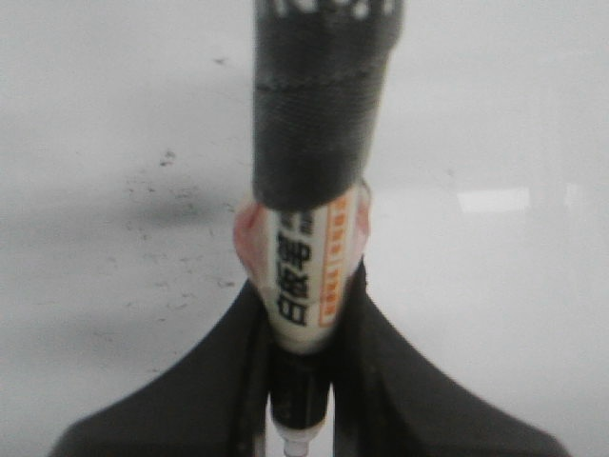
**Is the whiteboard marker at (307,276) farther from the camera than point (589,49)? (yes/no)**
no

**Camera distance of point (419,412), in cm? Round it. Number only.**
7

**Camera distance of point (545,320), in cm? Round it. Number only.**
22

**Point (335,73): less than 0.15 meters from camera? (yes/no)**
yes

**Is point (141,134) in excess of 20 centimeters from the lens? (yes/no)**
no

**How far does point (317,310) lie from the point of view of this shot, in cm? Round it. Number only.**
9

